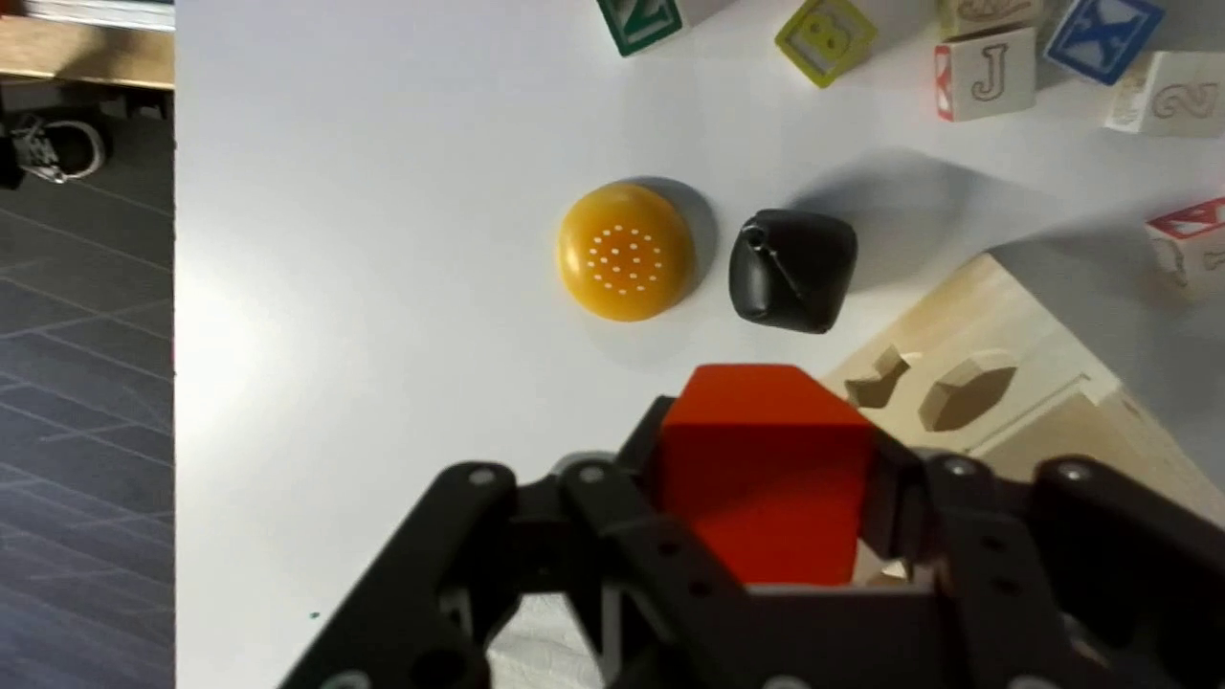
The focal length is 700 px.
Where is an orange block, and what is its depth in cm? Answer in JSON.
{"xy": [763, 460], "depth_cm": 14.0}
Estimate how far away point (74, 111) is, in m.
1.365
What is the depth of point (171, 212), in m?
1.460
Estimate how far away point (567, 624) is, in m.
0.493
